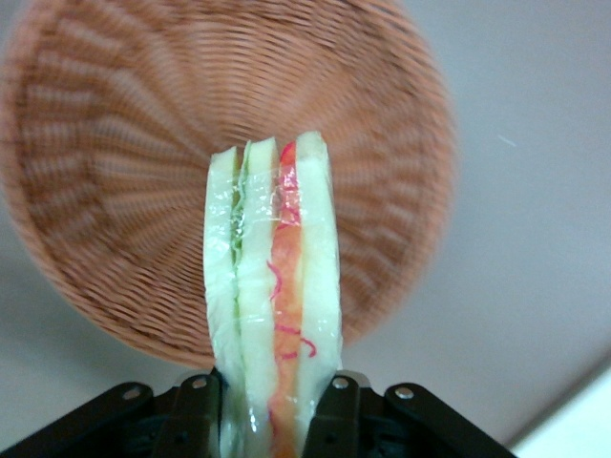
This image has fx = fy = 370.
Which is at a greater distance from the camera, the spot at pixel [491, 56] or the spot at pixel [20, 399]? That would be the spot at pixel [20, 399].
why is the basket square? It isn't square, the basket is round.
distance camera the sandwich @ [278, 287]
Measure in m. 0.119 m, roughly.
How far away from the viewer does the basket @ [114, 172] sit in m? 0.275 m or so.
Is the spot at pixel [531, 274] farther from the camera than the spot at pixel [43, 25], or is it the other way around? The spot at pixel [531, 274].
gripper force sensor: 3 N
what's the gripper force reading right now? The gripper force sensor reads 3 N.
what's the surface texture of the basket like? It has a ribbed, woven wicker texture.
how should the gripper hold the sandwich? Gently, so the bread doesn't get crushed.
